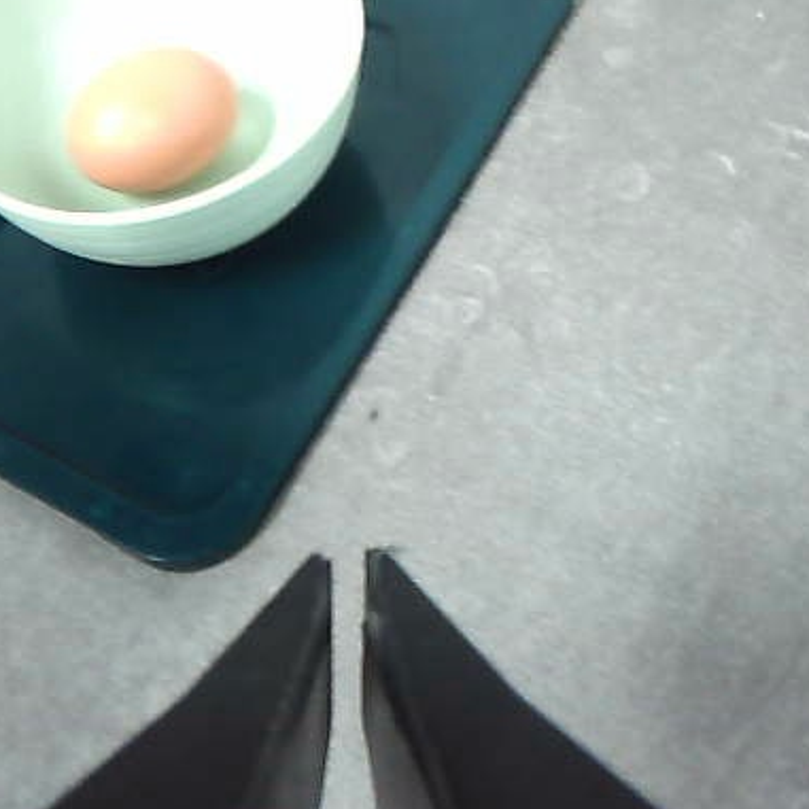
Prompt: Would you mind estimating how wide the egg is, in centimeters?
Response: ~5.4 centimeters

